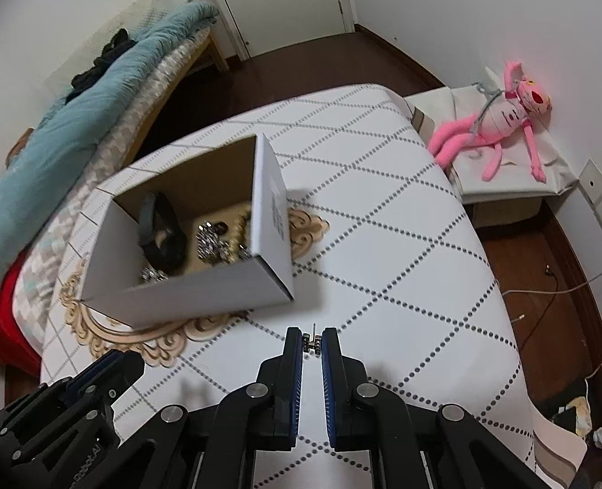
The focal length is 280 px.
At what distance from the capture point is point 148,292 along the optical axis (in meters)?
0.166

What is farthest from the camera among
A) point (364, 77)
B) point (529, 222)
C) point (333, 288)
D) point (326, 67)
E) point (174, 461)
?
point (326, 67)

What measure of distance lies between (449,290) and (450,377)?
61 millimetres

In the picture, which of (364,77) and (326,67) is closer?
(364,77)

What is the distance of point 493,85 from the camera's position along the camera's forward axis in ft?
1.753

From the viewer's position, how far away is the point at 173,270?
24.5cm

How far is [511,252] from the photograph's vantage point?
1.862ft

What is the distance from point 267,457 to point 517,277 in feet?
2.252

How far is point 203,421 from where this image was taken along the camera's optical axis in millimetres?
62

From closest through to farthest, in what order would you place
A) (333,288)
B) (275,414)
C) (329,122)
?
(275,414) → (333,288) → (329,122)

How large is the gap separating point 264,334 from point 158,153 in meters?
0.358

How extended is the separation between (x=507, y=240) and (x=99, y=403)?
0.821 metres

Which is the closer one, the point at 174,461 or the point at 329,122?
the point at 174,461

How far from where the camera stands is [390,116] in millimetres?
286

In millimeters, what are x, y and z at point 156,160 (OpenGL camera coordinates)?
(-228, 137, -382)

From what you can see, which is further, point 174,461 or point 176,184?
point 176,184

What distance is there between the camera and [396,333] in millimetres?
169

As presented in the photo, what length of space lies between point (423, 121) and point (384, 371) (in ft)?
1.285

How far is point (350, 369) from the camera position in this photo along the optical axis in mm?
84

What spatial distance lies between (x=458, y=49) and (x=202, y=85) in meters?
1.700

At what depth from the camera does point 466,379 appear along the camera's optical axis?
139 millimetres

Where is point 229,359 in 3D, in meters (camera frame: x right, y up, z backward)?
(-0.054, -0.085, -0.190)

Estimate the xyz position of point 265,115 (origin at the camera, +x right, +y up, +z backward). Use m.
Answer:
(-0.050, 0.181, -0.354)
